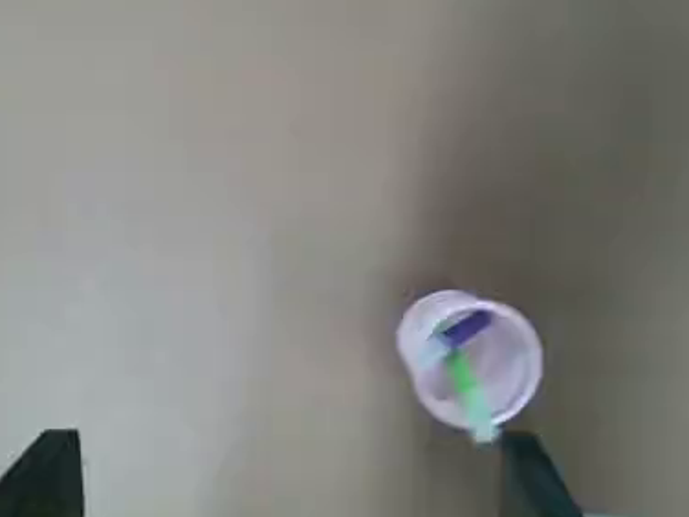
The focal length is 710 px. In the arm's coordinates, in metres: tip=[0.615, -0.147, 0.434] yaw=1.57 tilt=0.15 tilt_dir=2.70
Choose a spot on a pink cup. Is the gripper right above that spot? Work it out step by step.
Pink cup: at (503, 352)
Spot straight below the gripper: (298, 277)
Offset right in the picture ≈ 0.157 m
Offset up in the picture ≈ -0.055 m
Picture right, in the arm's axes = (cos(yaw), sin(yaw)) = (cos(1.57), sin(1.57)) = (0.001, 1.000)
Picture up, in the arm's axes = (-sin(yaw), cos(yaw)) = (-1.000, 0.001)
Move = offset right * picture right + offset up * picture up = 0.157 * (0.001, 1.000) + (-0.055) * (-1.000, 0.001) = (0.055, 0.157) m
Target = tip + move = (0.615, -0.147) + (0.055, 0.157) = (0.670, 0.010) m
Distance to move = sqrt(0.055^2 + 0.157^2) = 0.166 m
Lined up (within 0.02 m)? 0.166 >= 0.02, so no
